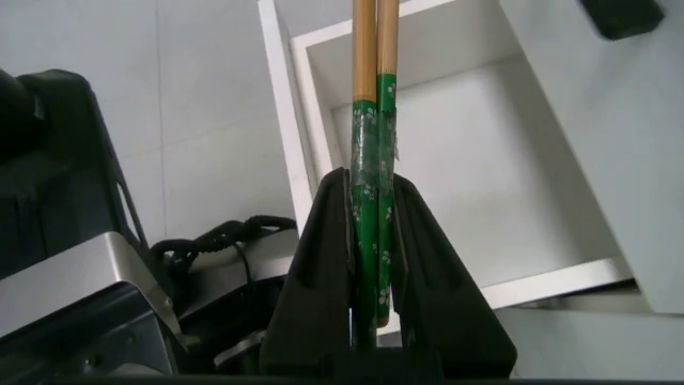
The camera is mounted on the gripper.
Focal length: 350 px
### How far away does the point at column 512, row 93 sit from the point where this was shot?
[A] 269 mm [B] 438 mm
[B] 438 mm

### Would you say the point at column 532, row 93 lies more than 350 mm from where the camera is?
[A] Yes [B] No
[A] Yes

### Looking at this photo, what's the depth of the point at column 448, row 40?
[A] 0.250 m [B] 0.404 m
[B] 0.404 m

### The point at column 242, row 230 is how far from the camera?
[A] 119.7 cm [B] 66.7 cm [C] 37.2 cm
[B] 66.7 cm

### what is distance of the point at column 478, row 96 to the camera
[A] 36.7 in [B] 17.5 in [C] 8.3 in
[B] 17.5 in

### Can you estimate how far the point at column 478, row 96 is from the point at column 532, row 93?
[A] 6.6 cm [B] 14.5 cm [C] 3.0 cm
[A] 6.6 cm

